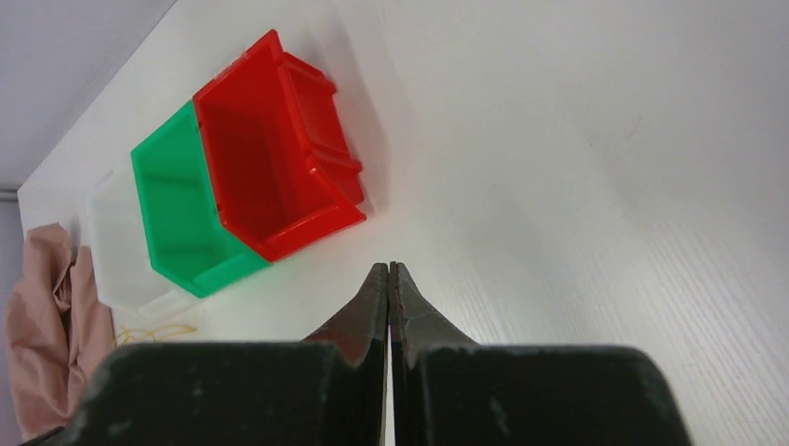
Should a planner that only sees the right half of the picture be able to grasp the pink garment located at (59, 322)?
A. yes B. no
B. no
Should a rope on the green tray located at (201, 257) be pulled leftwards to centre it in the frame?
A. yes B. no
B. no
